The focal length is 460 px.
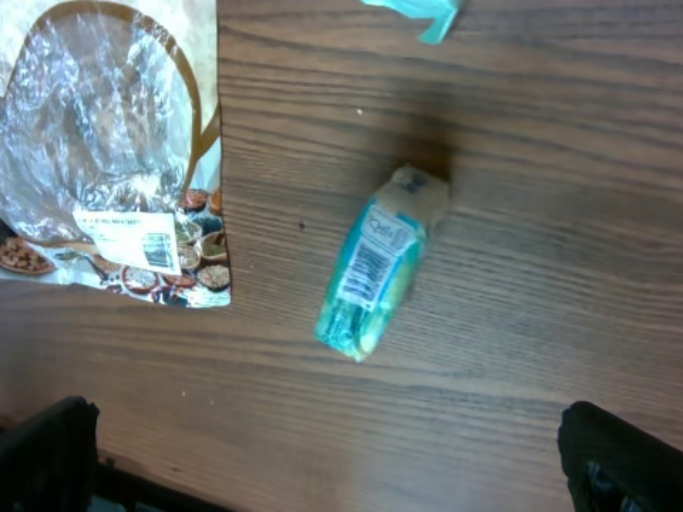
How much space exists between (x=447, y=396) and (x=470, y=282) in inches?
2.96

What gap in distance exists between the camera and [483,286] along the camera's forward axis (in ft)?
0.731

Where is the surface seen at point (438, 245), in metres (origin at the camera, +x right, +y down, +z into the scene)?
(0.046, -0.005, 0.221)

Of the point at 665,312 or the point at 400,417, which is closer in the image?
the point at 665,312

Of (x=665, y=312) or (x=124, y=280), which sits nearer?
(x=665, y=312)

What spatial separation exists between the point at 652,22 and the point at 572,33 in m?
0.025

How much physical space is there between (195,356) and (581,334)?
0.234m

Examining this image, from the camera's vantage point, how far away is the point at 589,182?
18.7 cm

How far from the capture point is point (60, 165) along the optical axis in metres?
0.222

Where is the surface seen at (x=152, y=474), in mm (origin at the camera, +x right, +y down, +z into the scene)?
(-164, 190, 400)

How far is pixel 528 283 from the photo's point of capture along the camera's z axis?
0.215m

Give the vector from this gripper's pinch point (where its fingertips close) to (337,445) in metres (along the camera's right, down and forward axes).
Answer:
(-0.002, 0.092, 0.212)

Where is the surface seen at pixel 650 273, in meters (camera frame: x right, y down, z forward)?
(0.132, 0.008, 0.195)

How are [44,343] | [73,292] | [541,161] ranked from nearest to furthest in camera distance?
[541,161] → [73,292] → [44,343]

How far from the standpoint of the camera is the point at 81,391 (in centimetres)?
37.7

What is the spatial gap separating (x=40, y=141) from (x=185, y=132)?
6.8 centimetres

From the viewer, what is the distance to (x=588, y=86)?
17.2 cm

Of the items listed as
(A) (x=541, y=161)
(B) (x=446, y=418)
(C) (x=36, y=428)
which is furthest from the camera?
(B) (x=446, y=418)

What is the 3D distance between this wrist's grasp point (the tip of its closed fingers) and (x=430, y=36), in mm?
140

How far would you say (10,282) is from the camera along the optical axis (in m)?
0.341

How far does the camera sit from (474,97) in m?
0.187

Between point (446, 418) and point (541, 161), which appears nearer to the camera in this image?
point (541, 161)

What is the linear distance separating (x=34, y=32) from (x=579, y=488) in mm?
256

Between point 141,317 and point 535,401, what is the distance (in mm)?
250

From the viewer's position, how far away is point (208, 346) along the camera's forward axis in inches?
11.93

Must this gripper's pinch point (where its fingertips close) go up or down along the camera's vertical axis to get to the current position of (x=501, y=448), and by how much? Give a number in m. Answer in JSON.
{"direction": "down", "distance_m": 0.076}

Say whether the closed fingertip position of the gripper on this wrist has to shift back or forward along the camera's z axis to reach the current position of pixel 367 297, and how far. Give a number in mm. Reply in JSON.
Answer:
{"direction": "forward", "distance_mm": 92}
